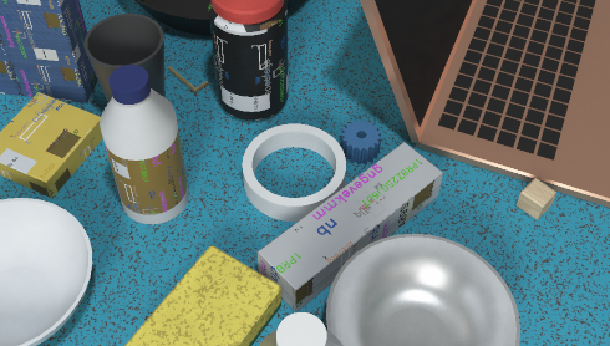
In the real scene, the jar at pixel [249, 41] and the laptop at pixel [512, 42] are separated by 30.2 cm, point to point.
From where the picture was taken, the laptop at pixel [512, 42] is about 84.1 cm away.
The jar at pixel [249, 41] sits 69.9 cm from the camera.
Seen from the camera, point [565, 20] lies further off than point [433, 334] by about 21.0 cm.
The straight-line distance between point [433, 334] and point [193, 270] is 19.8 cm.
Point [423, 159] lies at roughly 71.5 cm from the camera.
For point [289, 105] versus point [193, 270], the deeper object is point [289, 105].
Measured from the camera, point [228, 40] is 70.3 cm away.
